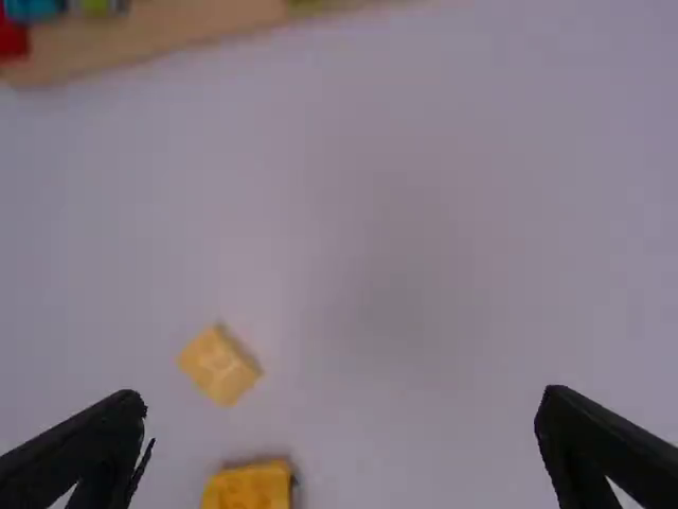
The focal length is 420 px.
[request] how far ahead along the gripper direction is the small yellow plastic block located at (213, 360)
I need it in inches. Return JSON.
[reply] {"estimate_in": 5.9}
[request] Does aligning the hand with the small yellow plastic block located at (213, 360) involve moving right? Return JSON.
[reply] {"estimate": false}
